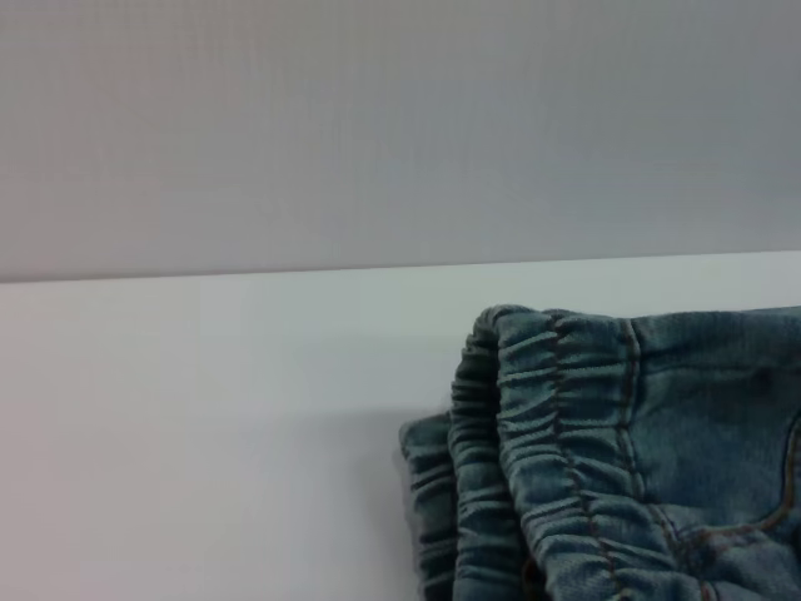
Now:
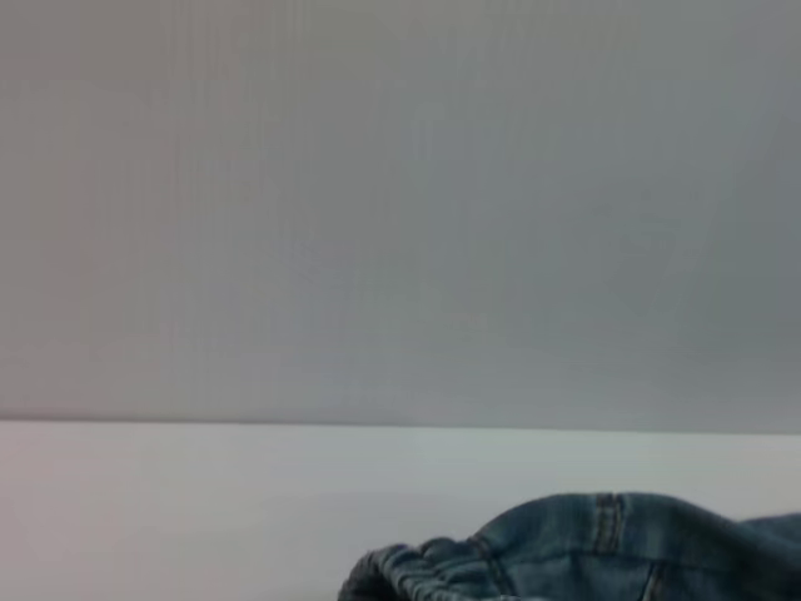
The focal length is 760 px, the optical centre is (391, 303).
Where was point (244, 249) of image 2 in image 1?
[187, 28]
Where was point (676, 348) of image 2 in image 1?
[774, 138]
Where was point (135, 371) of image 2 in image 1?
[73, 213]
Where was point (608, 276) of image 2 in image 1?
[692, 37]
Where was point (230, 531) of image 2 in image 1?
[214, 404]
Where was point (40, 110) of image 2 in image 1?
out of view
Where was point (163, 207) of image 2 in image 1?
out of view
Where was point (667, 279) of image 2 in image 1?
[770, 38]
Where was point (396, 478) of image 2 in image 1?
[418, 328]
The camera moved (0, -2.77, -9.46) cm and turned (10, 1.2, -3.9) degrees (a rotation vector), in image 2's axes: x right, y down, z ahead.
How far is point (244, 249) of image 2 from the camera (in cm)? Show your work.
Same point in image 1: (187, 28)
Lens distortion: small
Corrected for the turn = (187, 28) rotated by (-10, -1.2, 3.9) degrees = (194, 156)
Disparity in y = 156 - 249 = -93 px
Pixels from centre = 156 - 303 = -147 px
Depth = (focal length · move down - pixels from centre · move ahead) / disparity = (760 · (-2.77) - (-147) · (-9.46)) / (-93) = (-2105.2 - 1390.62) / (-93) = -3495.82 / (-93) = 37.6 cm
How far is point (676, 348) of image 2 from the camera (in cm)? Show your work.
Same point in image 1: (774, 138)
Lens distortion: small
Corrected for the turn = (774, 138) rotated by (-10, -1.2, 3.9) degrees = (753, 299)
Disparity in x = 753 - 676 = 77 px
Pixels from centre = 753 - 391 = 362 px
Depth = (focal length · move right - pixels from centre · move ahead) / disparity = (760 · 0 - 362 · (-9.46)) / 77 = (0 - (-3424.52)) / 77 = 3424.52 / 77 = 44.5 cm
